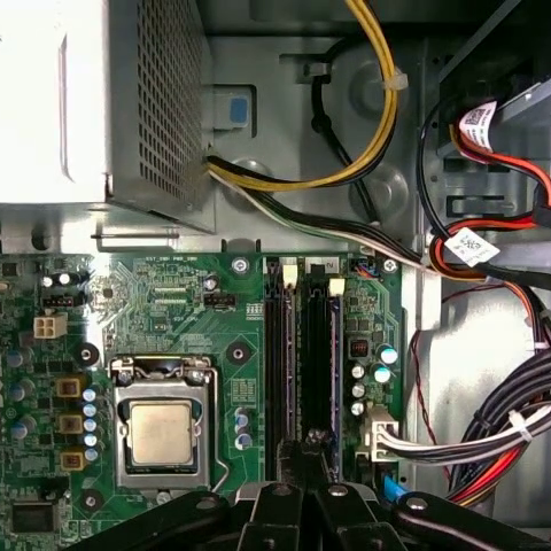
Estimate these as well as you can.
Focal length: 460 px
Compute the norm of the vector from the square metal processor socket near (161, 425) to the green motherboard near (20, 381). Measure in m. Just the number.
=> 0.074
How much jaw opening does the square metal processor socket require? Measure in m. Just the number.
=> 0.031
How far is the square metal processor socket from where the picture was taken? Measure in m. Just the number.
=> 0.221
